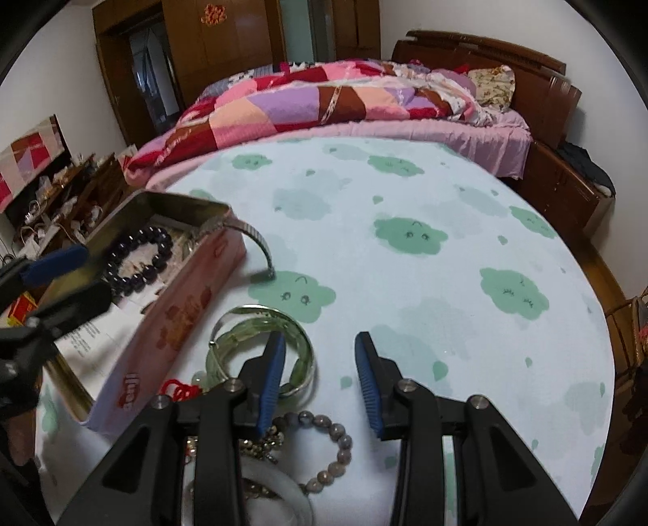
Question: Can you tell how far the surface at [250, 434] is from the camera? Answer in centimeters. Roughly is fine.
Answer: About 6 cm from the camera.

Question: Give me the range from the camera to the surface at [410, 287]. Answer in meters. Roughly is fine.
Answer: The surface at [410, 287] sits about 0.17 m away.

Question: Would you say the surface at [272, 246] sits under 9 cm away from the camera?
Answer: No.

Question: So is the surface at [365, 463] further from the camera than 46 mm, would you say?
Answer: Yes.

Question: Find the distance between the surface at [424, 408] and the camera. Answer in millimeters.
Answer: Roughly 63 mm.

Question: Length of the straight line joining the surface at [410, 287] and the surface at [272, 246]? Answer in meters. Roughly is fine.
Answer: 0.12 m

